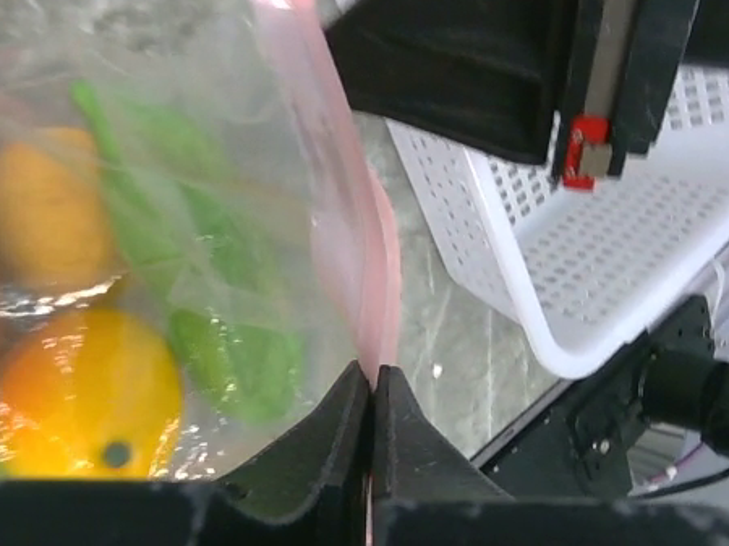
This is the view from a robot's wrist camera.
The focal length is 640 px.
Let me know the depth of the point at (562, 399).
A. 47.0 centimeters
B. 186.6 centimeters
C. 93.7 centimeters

A

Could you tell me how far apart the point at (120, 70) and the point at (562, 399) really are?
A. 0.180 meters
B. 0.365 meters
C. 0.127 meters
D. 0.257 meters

B

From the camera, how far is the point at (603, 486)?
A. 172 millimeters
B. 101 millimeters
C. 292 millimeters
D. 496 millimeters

D

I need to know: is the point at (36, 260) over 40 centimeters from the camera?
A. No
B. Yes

A

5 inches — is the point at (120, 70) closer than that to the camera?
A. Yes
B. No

B

